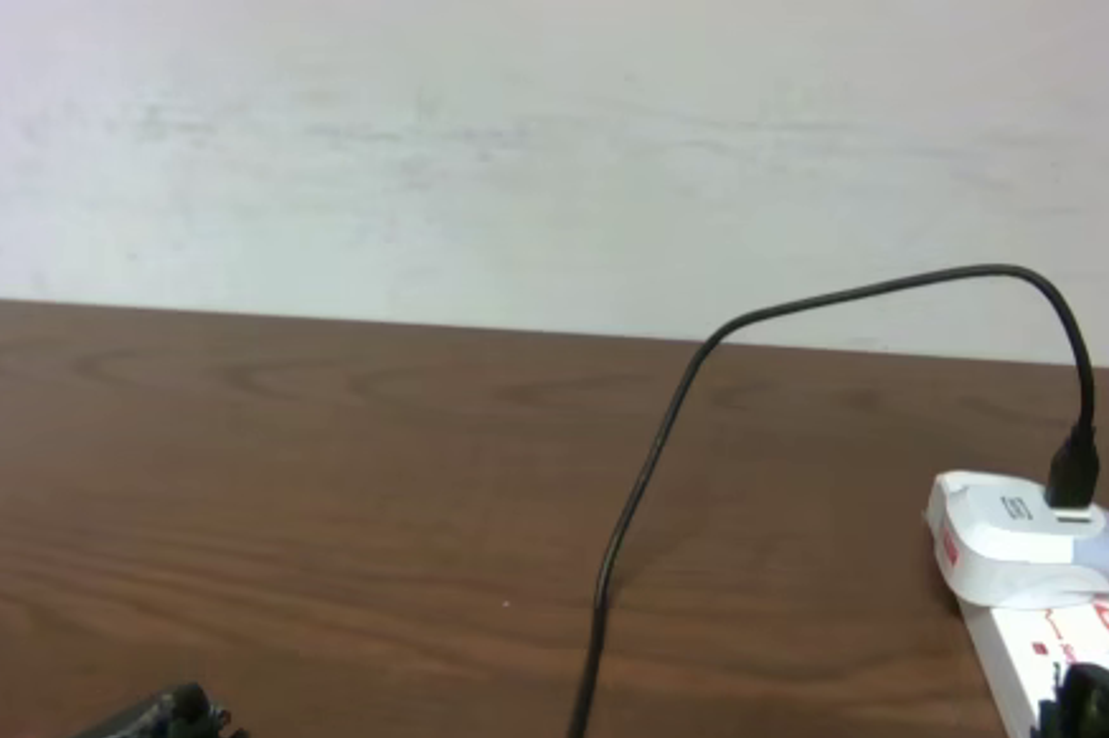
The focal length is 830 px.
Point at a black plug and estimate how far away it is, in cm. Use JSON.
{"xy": [1072, 478], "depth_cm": 32.8}
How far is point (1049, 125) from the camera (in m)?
0.520
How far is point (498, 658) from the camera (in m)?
0.335
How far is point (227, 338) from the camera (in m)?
0.614
